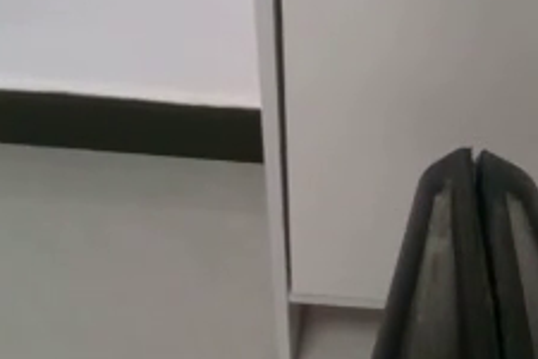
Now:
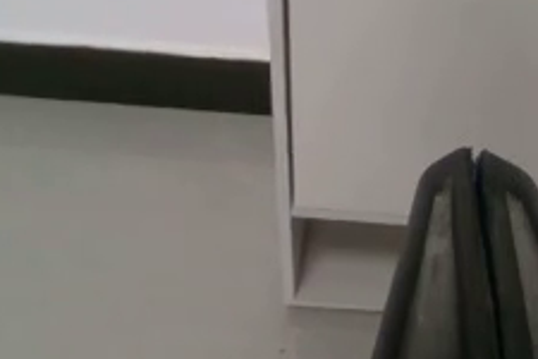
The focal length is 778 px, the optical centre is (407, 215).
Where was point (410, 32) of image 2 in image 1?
[417, 118]
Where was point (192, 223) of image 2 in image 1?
[180, 289]
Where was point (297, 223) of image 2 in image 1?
[293, 307]
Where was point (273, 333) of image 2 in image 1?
out of view
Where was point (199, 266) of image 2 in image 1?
[187, 338]
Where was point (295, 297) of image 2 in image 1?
out of view
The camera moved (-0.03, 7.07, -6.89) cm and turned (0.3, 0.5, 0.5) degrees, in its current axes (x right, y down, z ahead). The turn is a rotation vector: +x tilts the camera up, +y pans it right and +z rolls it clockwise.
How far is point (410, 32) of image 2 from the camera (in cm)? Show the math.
In image 1: (417, 118)
Lens distortion: small
Without the rotation = (417, 118) rotated by (-0.3, -0.5, -0.5) degrees = (409, 122)
Disparity in y = 122 - 32 = 90 px
Pixels from centre = 122 - 215 = -93 px
Depth = (focal length * move down - pixels from centre * move ahead) / disparity = (778 * 7.07 - (-93) * (-6.89)) / 90 = (5500.46 - 640.77) / 90 = 4859.69 / 90 = 54.0 cm
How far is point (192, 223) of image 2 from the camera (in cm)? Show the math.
In image 1: (180, 289)
Lens distortion: small
Without the rotation = (180, 289) rotated by (-0.3, -0.5, -0.5) degrees = (173, 295)
Disparity in y = 295 - 223 = 72 px
Pixels from centre = 295 - 215 = 80 px
Depth = (focal length * move down - pixels from centre * move ahead) / disparity = (778 * 7.07 - 80 * (-6.89)) / 72 = (5500.46 - (-551.2)) / 72 = 6051.66 / 72 = 84.1 cm
